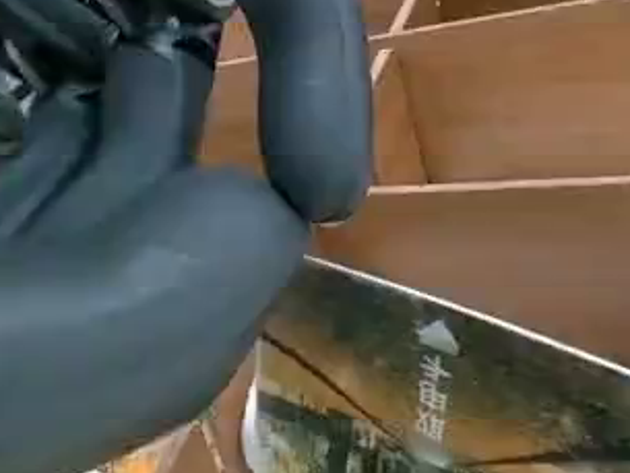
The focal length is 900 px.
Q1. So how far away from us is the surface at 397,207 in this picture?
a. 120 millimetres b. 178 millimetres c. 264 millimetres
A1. b

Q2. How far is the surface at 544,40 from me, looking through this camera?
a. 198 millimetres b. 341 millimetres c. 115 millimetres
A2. a

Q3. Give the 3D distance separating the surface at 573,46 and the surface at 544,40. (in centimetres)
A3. 0.6 centimetres

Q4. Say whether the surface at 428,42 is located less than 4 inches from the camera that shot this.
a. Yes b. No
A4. b

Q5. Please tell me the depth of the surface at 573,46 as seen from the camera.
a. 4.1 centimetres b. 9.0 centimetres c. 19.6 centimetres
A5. c

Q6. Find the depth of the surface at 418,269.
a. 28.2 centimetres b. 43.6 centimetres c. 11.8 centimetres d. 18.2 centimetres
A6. d

